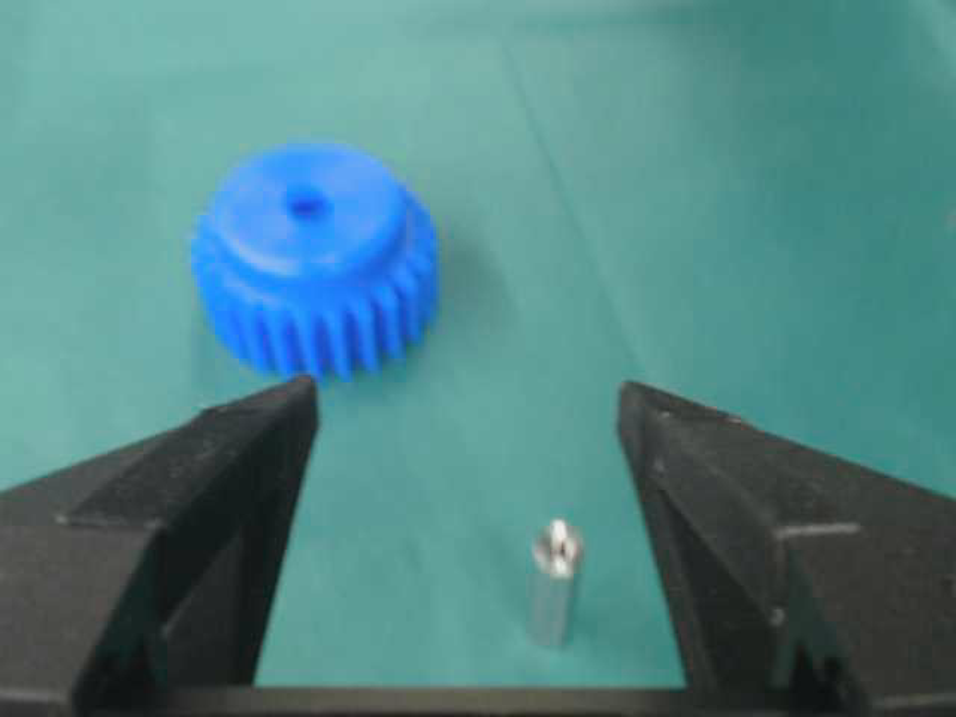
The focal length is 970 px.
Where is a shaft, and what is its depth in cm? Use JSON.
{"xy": [553, 584], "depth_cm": 23.0}
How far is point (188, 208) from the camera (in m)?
0.38
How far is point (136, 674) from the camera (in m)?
0.09
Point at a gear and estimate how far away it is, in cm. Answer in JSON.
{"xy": [315, 259], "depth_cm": 29.4}
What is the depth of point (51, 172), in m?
0.39
